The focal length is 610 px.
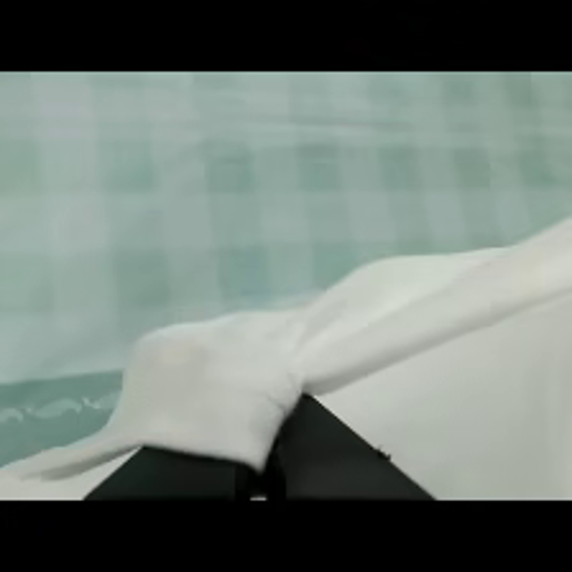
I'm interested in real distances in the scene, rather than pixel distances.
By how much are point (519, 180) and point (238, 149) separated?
28.2 cm

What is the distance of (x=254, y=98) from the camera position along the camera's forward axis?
48.7 centimetres

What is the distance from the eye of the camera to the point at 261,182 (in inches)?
18.76

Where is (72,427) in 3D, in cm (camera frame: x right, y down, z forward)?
(-12.4, 8.4, 39.1)

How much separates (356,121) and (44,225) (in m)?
0.270

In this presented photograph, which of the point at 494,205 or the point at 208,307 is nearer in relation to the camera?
the point at 208,307

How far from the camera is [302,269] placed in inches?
18.75

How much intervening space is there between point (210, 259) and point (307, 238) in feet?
0.271

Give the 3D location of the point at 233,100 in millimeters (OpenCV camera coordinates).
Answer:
(-26, -153, 480)

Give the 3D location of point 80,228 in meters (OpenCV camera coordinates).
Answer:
(-0.127, -0.046, 0.418)

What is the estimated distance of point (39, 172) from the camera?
16.34 inches

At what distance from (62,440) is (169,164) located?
0.678ft

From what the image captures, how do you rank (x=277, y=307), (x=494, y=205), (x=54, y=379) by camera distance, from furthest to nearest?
(x=494, y=205) → (x=277, y=307) → (x=54, y=379)

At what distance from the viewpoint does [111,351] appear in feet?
1.345

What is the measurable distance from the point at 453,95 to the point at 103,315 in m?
0.379

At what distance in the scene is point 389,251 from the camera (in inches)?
20.08

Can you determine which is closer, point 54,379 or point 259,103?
point 54,379

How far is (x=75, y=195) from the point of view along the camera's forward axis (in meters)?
0.421

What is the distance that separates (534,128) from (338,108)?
219mm

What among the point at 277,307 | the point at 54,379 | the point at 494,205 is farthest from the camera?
the point at 494,205

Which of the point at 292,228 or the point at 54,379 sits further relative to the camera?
the point at 292,228

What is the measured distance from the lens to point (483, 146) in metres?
0.571

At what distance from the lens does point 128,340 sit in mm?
416
